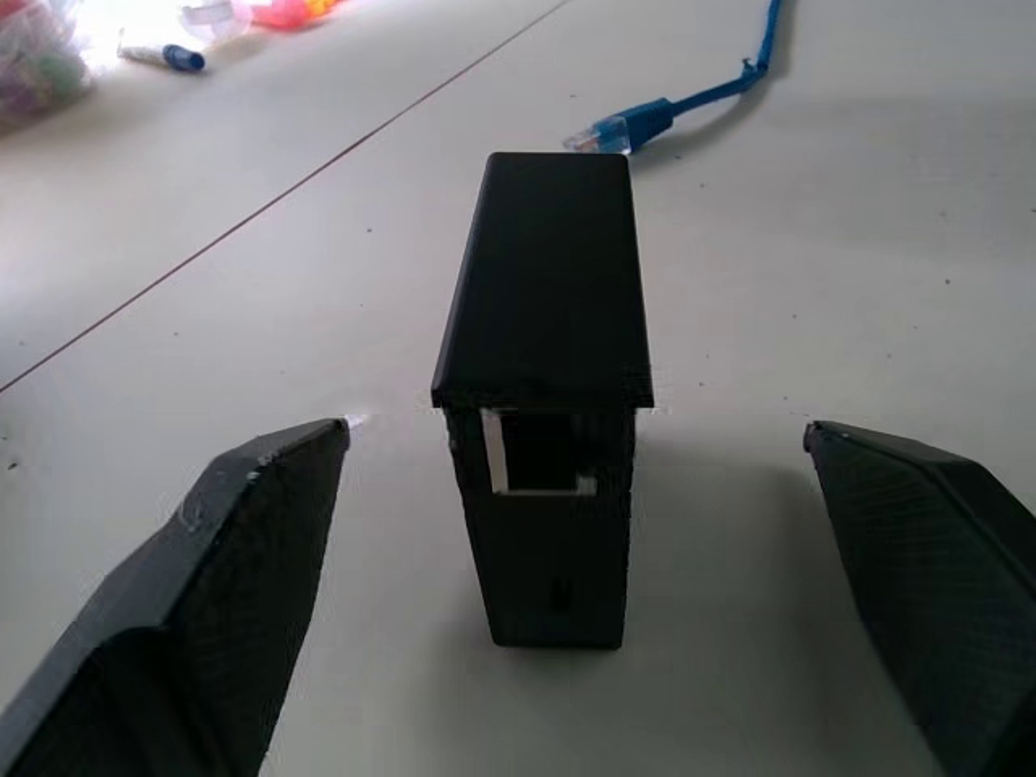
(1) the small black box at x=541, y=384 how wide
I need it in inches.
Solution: About 1.0 in.
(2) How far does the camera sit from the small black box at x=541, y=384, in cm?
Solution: Roughly 7.2 cm from the viewpoint.
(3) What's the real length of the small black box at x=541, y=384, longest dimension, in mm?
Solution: That's around 79 mm.
